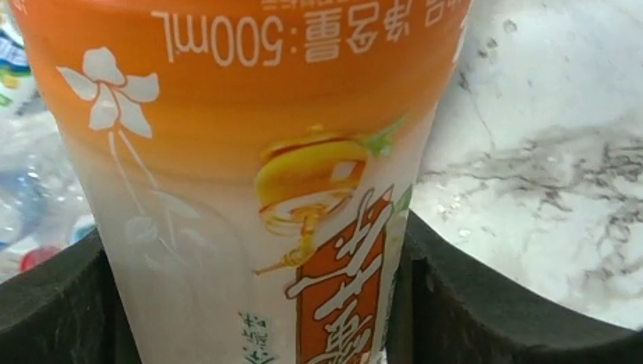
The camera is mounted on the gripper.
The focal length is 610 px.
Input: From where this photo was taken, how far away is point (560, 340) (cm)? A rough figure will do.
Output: Around 6 cm.
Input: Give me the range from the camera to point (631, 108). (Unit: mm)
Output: Around 282 mm.
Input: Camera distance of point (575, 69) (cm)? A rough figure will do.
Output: Around 29 cm.
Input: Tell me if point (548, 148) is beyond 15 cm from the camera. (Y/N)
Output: Y.
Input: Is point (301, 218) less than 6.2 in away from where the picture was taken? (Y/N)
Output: Y.
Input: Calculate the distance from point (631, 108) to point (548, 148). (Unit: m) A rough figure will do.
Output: Around 0.04 m.
